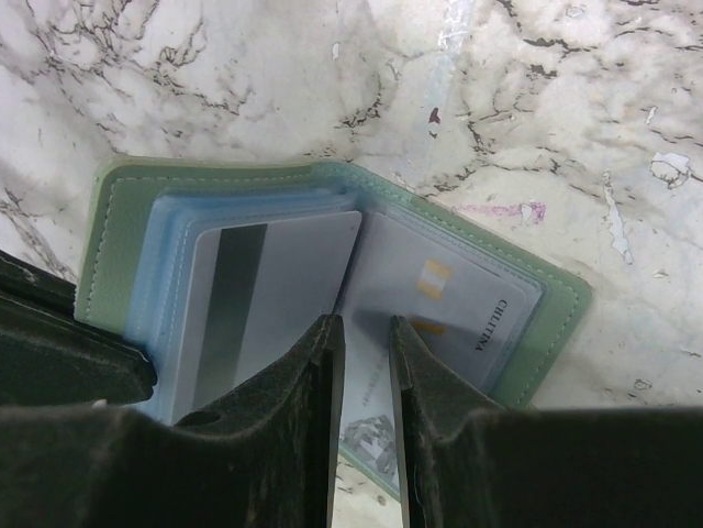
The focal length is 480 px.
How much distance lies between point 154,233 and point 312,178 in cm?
5.6

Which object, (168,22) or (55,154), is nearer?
(168,22)

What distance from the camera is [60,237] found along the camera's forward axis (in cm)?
26.1

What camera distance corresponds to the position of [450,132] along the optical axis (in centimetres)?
13.4

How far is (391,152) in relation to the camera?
0.145m

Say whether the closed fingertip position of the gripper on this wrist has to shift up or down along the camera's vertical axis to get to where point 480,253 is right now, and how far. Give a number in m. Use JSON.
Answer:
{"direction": "up", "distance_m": 0.023}

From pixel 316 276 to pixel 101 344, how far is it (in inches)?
2.29

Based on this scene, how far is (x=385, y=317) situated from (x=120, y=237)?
0.081 meters

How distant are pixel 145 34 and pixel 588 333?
0.631ft

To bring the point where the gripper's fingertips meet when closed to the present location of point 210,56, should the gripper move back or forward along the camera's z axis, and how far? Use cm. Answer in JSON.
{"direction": "forward", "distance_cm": 2.6}

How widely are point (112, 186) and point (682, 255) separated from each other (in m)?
0.129

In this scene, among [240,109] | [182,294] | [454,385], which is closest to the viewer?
[454,385]

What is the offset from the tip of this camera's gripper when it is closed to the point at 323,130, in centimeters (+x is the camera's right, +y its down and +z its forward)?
(-1.4, -6.3, 0.7)

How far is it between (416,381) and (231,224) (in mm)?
53

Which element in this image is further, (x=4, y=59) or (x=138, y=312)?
(x=4, y=59)

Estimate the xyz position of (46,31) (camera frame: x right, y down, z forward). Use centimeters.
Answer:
(-13.8, -10.6, 22.5)

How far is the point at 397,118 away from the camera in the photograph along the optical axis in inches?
5.57

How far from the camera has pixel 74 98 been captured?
0.226m

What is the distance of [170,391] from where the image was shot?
0.405ft

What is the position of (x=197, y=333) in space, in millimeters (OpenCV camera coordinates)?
(-38, 17, 119)

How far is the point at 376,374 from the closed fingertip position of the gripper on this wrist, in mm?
21

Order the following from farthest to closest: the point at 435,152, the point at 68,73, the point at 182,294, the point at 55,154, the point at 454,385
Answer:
the point at 55,154 > the point at 68,73 > the point at 435,152 > the point at 182,294 > the point at 454,385

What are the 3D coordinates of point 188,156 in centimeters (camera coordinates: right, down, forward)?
(-6.4, -4.3, 19.4)

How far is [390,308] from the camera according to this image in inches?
6.04

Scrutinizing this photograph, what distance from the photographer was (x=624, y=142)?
11.1 cm

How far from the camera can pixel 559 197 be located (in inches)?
4.79
